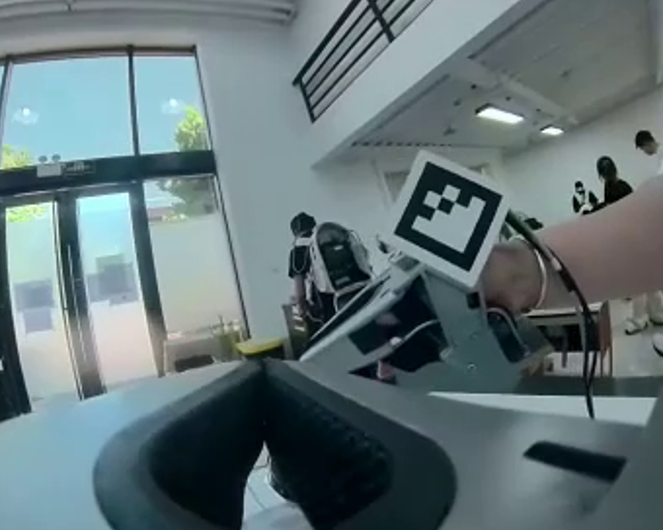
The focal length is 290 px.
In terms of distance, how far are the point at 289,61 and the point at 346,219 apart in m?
2.944

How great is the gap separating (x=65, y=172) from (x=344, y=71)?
13.097ft

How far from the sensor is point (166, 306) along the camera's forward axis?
3.322 metres

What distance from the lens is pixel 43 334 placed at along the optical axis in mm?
2471

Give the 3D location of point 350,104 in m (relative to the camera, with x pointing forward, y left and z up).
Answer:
(3.523, -0.310, 2.068)

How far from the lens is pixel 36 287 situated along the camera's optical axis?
2.444 metres

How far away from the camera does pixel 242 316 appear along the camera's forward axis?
384.7cm

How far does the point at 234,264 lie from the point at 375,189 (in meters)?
2.745

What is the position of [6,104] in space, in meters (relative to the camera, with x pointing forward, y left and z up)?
(2.131, 4.429, 2.138)

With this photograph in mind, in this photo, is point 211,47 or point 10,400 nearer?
point 10,400

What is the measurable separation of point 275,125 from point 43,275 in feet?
12.727

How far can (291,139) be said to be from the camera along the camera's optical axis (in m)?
4.258

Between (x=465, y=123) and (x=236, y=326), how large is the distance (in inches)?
195.91

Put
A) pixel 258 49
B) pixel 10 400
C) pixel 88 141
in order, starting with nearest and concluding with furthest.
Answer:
1. pixel 10 400
2. pixel 88 141
3. pixel 258 49

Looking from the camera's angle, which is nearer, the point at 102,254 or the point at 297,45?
the point at 102,254

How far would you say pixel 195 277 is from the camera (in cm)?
355.3

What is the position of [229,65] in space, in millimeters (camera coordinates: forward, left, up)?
(3777, 1504, 3154)

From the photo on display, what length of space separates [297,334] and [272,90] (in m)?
3.706

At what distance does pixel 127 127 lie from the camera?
3148mm

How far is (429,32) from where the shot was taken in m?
2.388

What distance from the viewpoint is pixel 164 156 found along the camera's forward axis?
3.366 m

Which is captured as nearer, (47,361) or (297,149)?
(47,361)

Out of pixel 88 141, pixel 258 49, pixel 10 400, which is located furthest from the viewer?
pixel 258 49
